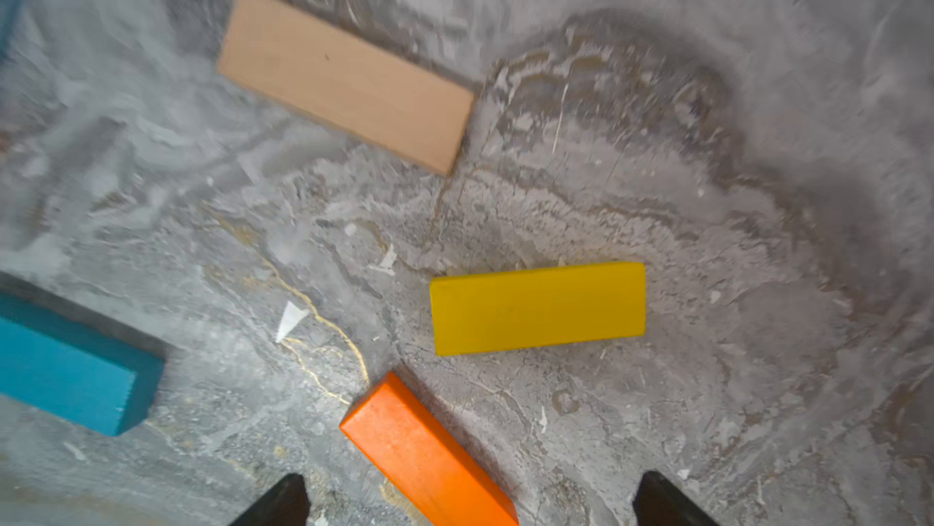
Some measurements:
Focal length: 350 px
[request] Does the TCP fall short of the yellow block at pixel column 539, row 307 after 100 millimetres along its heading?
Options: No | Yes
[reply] No
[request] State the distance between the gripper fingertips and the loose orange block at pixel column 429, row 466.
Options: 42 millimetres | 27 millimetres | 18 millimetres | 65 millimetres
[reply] 65 millimetres
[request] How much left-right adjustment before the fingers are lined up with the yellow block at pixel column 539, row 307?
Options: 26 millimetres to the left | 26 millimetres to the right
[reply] 26 millimetres to the right
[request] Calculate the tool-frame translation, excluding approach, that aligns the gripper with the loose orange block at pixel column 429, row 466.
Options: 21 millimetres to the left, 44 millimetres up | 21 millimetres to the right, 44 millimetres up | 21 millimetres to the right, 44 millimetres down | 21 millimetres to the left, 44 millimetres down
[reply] 21 millimetres to the left, 44 millimetres down
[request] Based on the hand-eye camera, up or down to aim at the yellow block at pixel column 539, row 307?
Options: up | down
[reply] up
